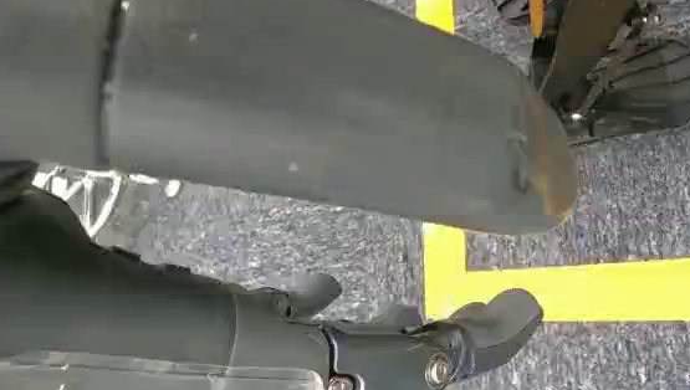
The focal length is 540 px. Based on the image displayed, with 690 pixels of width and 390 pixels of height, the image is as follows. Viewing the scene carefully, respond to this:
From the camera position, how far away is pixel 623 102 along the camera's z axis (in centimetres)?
54.6

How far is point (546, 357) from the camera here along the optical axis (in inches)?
22.83

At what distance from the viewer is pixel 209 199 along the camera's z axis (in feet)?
3.262

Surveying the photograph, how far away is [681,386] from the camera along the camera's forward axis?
489mm

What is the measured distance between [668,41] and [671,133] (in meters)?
0.100

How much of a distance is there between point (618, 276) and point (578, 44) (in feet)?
0.906

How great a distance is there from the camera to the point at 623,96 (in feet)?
1.793

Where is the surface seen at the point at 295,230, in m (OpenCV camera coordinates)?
(-0.075, 0.055, 0.851)

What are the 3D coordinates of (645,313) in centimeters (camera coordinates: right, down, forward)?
(30.5, 12.1, 52.0)

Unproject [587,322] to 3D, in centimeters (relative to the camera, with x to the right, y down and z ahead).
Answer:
(26.0, 13.7, 55.6)

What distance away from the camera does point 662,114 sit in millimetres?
524

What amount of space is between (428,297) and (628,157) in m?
0.294

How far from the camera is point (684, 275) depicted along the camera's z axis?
0.501 meters

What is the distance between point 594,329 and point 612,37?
31.9 cm

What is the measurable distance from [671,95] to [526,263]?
240 mm

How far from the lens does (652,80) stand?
1.752 feet

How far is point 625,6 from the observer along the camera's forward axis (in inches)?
13.10
